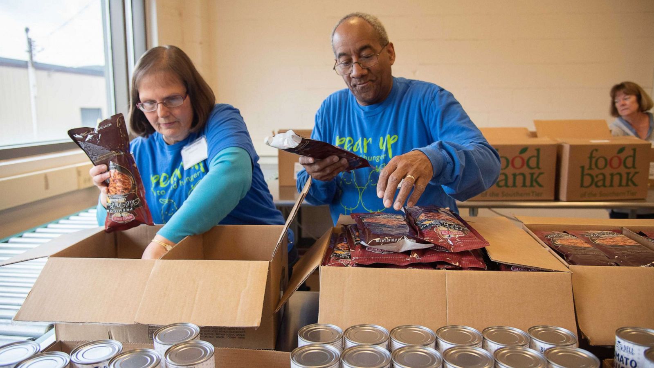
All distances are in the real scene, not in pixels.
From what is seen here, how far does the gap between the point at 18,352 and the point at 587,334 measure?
100cm

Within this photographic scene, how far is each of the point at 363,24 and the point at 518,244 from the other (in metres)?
0.86

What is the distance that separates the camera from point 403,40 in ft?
13.1

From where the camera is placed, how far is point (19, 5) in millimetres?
2285

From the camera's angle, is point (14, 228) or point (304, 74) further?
point (304, 74)

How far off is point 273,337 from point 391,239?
336 millimetres

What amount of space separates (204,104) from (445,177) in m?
0.89

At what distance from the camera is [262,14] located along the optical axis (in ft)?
13.4

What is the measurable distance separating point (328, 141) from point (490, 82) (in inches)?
108

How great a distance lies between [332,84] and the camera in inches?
162

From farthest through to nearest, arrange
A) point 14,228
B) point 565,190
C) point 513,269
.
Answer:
point 565,190
point 14,228
point 513,269

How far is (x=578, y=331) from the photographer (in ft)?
3.00

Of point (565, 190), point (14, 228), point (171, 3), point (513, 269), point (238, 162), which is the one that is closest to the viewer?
point (513, 269)

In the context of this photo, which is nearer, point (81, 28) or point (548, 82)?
point (81, 28)

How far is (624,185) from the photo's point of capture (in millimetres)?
2822

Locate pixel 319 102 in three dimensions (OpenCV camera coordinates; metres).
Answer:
(-0.07, -0.73, 4.15)

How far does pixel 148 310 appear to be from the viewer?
0.91 meters

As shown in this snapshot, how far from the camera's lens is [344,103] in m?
1.74

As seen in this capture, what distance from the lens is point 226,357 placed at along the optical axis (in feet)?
2.83

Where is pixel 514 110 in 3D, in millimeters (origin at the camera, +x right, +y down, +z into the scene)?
(1633, -638, 4054)

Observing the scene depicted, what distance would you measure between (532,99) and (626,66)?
802mm

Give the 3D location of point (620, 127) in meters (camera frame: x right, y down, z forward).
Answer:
(2.31, -0.45, 3.66)

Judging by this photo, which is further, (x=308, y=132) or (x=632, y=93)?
(x=632, y=93)
